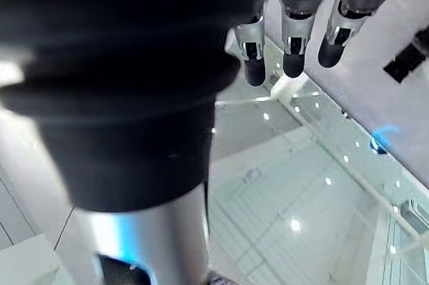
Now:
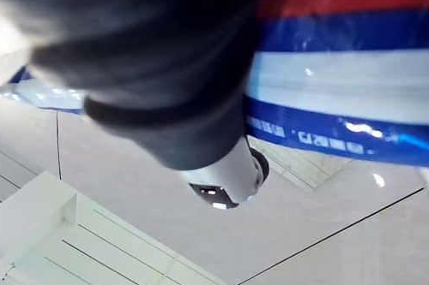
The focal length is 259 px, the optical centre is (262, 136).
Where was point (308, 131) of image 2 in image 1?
out of view
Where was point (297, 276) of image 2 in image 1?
out of view
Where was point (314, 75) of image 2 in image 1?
out of view
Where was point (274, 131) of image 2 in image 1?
out of view
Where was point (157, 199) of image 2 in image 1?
out of view
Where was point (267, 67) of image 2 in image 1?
out of view
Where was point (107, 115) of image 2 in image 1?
on the gripper
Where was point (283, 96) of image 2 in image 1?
out of view
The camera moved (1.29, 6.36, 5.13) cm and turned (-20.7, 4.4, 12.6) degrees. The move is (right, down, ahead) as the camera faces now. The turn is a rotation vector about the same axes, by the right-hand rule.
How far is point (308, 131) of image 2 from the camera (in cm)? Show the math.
In image 1: out of view, so can't triangulate
Depth ≈ 8.1 cm
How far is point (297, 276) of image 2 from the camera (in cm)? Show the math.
In image 1: out of view, so can't triangulate
Depth ≈ 66.1 cm
